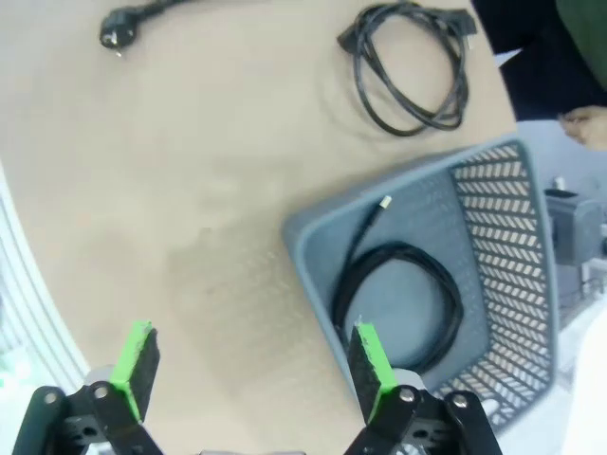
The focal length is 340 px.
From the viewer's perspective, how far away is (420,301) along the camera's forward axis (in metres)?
0.380

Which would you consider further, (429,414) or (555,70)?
(555,70)

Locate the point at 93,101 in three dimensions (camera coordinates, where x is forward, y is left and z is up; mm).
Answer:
(276, 206, 132)

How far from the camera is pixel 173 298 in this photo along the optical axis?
1.057ft

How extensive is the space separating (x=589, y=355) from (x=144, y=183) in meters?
0.847

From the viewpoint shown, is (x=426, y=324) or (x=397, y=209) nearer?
(x=397, y=209)

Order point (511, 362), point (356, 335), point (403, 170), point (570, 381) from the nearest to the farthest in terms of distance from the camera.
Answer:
point (356, 335), point (403, 170), point (511, 362), point (570, 381)

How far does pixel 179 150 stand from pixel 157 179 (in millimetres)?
34

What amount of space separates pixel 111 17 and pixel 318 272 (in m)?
0.326

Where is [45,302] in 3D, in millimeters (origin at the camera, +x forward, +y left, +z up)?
(420, 398, -102)

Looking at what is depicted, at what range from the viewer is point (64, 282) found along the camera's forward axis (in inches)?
11.59

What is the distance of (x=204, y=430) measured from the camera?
13.76 inches

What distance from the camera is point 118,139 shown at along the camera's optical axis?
0.288 m

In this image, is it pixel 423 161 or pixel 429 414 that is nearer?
pixel 429 414

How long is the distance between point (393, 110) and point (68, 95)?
33.8 cm

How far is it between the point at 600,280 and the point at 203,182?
2.431m

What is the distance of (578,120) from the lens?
18.73 inches

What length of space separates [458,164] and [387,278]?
0.147m

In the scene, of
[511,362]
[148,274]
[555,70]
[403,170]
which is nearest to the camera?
[403,170]

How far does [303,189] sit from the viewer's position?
33.5 cm

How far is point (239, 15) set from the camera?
0.961 ft

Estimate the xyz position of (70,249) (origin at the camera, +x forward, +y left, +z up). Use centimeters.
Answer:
(29.2, 23.4, -1.3)

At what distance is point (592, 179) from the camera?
155.3 cm
